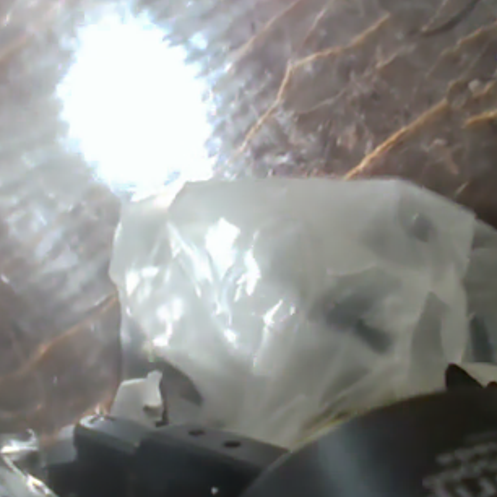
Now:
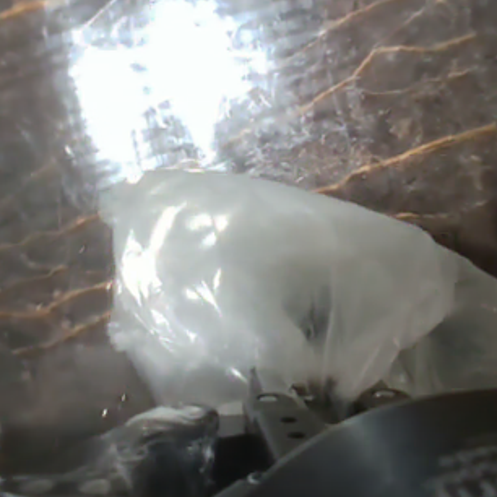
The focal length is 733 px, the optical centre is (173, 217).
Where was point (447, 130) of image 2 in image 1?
[398, 123]
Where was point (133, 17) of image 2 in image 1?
[27, 115]
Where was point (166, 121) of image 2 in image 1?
[97, 211]
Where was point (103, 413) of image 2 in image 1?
out of view
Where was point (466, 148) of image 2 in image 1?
[425, 135]
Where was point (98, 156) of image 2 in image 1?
[39, 274]
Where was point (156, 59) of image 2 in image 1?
[65, 152]
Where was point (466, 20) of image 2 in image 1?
[375, 3]
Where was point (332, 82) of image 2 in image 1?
[257, 113]
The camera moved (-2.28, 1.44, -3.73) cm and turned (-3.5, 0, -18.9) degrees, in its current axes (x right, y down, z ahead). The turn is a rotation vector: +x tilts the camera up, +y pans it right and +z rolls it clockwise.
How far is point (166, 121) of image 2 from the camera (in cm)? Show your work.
Same point in image 1: (97, 211)
Lens distortion: small
With the camera's turn undone = (97, 211) rotated by (3.5, 0, 18.9) degrees = (110, 143)
Parallax in x = 110 − 166 = -56 px
Pixels from centre = 110 − 173 = -63 px
Depth = (focal length × move right − pixels from centre × move ahead) ÷ parallax = (733 × (-2.28) − (-63) × (-3.73)) ÷ (-56) = (-1671.24 − 234.99) ÷ (-56) = -1906.23 ÷ (-56) = 34.0 cm
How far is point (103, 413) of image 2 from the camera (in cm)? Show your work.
Same point in image 1: out of view, so can't triangulate
Estimated depth ≈ 35.5 cm
